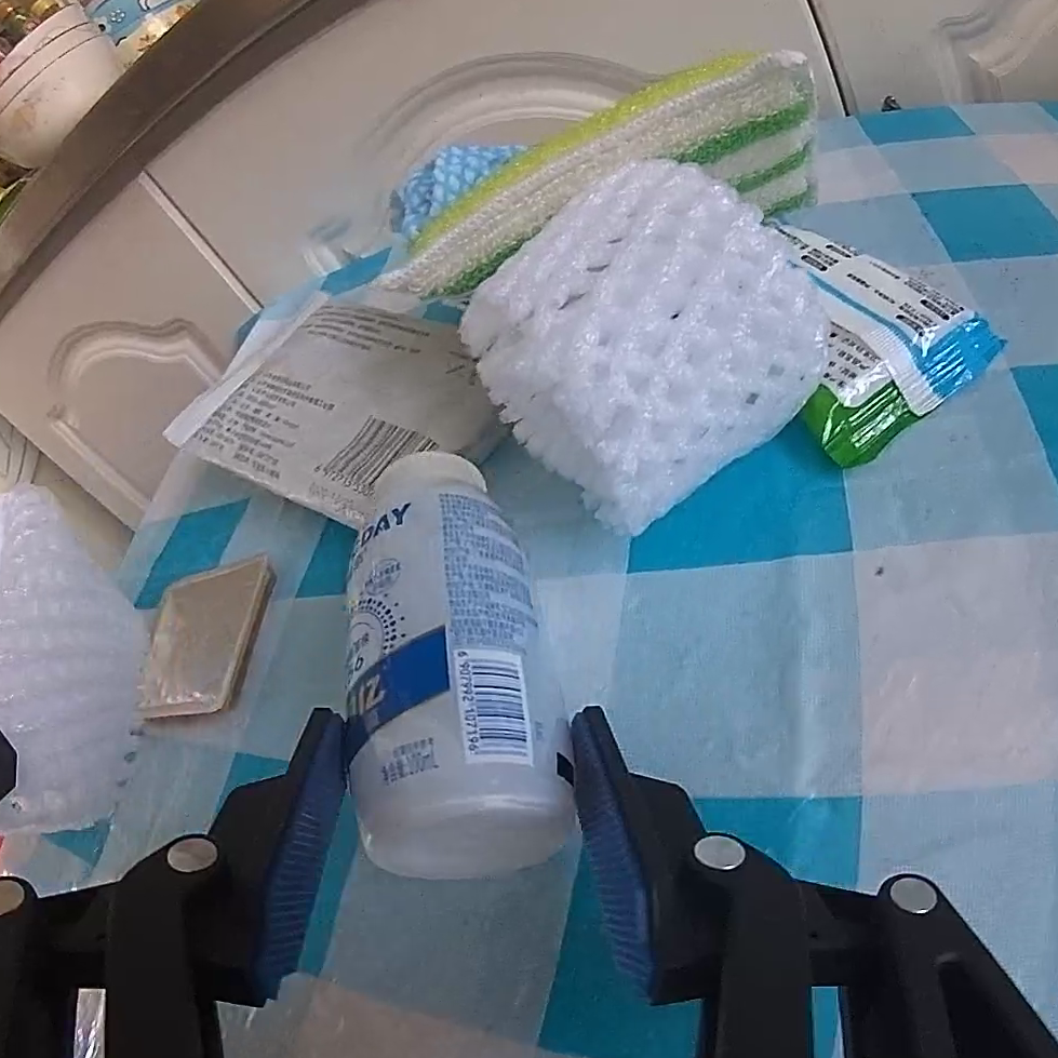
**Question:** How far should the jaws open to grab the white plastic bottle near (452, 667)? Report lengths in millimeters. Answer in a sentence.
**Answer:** To fit around the white plastic bottle near (452, 667), the fingers should spread 37 millimeters.

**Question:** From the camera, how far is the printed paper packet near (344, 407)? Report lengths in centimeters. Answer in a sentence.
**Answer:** Seen from the camera, the printed paper packet near (344, 407) lies at a depth of 22.2 centimeters.

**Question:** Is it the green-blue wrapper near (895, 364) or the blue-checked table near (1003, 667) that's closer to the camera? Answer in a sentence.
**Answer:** Out of the green-blue wrapper near (895, 364) and the blue-checked table near (1003, 667), closest to the camera is the blue-checked table.

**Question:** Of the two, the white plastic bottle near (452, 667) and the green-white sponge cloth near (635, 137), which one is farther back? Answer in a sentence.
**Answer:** Of the white plastic bottle near (452, 667) and the green-white sponge cloth near (635, 137), the one sitting further away is the green-white sponge cloth.

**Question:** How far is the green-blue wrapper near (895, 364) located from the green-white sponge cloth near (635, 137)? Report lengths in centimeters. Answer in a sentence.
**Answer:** The real-world distance between the green-blue wrapper near (895, 364) and the green-white sponge cloth near (635, 137) is approximately 8.7 centimeters.

